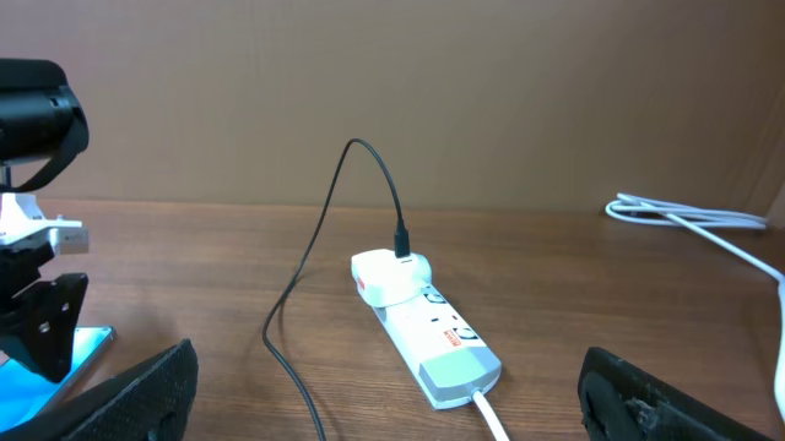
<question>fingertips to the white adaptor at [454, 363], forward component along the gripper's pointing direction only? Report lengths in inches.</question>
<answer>About 6.5 inches.</answer>
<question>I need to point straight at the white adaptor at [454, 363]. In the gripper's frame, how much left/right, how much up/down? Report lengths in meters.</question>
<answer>Shift 0.051 meters right and 0.162 meters down.</answer>
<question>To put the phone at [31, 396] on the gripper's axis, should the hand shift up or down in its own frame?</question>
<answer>It's down in the gripper's frame.</answer>
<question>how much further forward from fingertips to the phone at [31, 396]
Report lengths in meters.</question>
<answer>0.148 meters ahead.</answer>
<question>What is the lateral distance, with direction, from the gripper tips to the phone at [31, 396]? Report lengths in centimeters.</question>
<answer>Just about 27.7 centimeters left.</answer>
